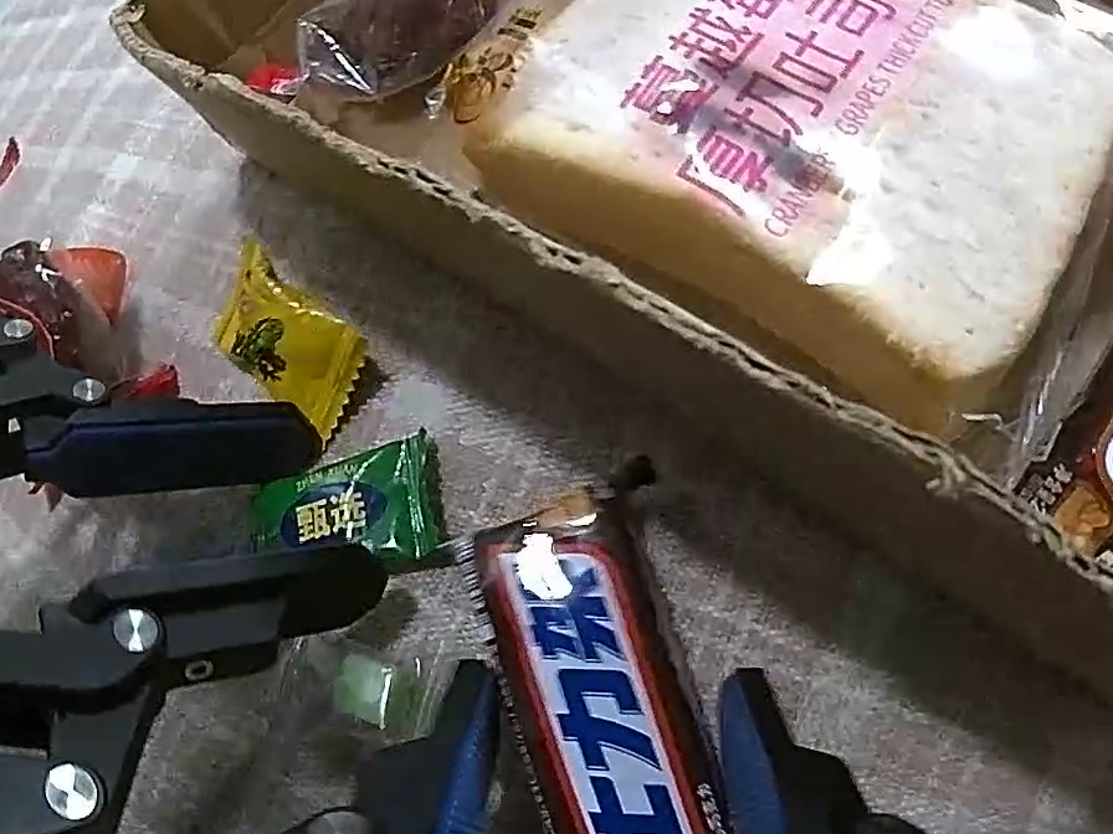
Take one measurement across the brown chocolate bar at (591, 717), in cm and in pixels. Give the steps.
True size ≈ 2.6 cm
Edge pixels: (517, 734), (689, 696)
Size in the image = √((689 − 517)² + (734 − 696)²) = 176 px
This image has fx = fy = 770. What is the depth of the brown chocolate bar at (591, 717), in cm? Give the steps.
Distance = focal length × true size ÷ size in the image = 770 × 2.6 ÷ 176 = 11.4 cm
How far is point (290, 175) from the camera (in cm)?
15.9
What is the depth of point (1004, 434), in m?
0.101
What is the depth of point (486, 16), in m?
0.135
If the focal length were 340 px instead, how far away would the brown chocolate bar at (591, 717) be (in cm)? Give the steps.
Distance = focal length × true size ÷ size in the image = 340 × 2.6 ÷ 176 = 5.0 cm
